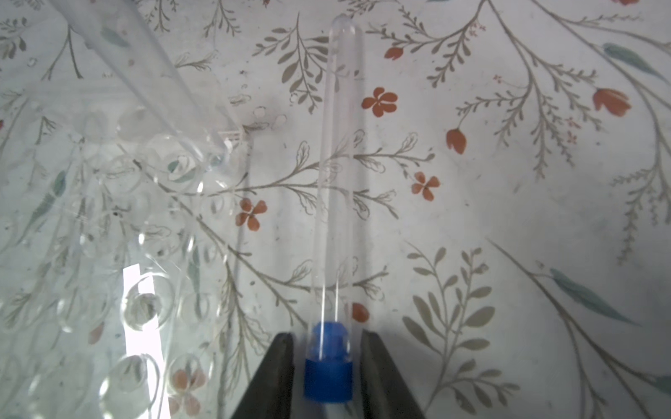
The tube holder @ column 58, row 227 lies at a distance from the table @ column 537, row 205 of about 0.206m.
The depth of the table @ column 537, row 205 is 0.117m.
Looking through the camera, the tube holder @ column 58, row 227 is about 0.122m away.
